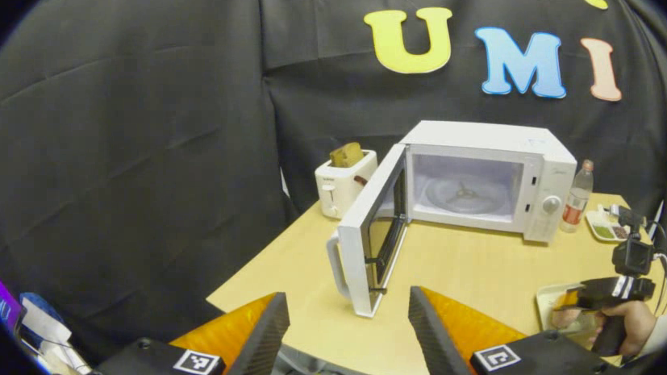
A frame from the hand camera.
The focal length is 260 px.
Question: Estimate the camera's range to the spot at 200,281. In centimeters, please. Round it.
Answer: Roughly 89 cm

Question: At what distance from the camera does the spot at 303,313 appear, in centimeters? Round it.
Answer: Roughly 49 cm

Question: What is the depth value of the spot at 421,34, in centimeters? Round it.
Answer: Roughly 80 cm

